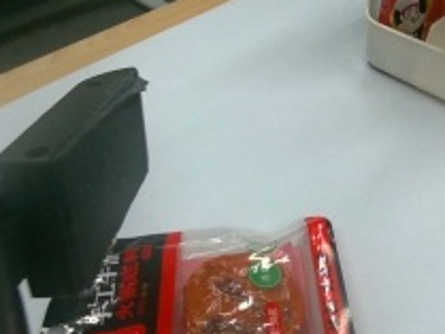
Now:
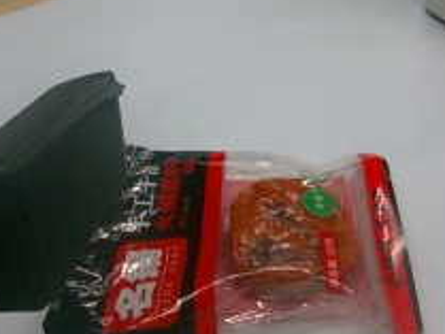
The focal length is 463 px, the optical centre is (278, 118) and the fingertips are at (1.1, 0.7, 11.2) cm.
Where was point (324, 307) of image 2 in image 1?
out of view
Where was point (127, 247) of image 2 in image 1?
out of view
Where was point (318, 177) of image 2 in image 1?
[264, 249]
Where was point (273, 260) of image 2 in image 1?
out of view
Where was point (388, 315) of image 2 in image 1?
out of view
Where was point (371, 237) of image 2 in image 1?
[316, 300]
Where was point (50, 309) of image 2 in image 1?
out of view
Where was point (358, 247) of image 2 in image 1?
[303, 313]
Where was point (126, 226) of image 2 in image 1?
[90, 319]
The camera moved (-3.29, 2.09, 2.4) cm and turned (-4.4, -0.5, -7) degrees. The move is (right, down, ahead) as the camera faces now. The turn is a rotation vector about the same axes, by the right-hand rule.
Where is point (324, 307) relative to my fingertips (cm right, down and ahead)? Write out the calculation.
Same point in image 1: out of view, so can't triangulate
Depth by eye ~ 19.5 cm
Right of the camera = (x - centre x) * depth / focal length = (324 - 278) * 19.5 / 463 = 1.9 cm
Down from the camera = (y - centre y) * depth / focal length = (307 - 118) * 19.5 / 463 = 8.0 cm
Offset = (right, down, depth) - fingertips = (1.9, 8.0, 19.5) - (1.1, 0.7, 11.2) = (0.8, 7.3, 8.3) cm
If I closed now, would that point be between the fingertips? no
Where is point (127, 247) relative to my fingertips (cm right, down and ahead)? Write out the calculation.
Same point in image 1: out of view, so can't triangulate
Depth by eye ~ 20.7 cm
Right of the camera = (x - centre x) * depth / focal length = (127 - 278) * 20.7 / 463 = -6.8 cm
Down from the camera = (y - centre y) * depth / focal length = (247 - 118) * 20.7 / 463 = 5.8 cm
Offset = (right, down, depth) - fingertips = (-6.8, 5.8, 20.7) - (1.1, 0.7, 11.2) = (-7.9, 5.1, 9.5) cm
If I closed now, would that point be between the fingertips? no
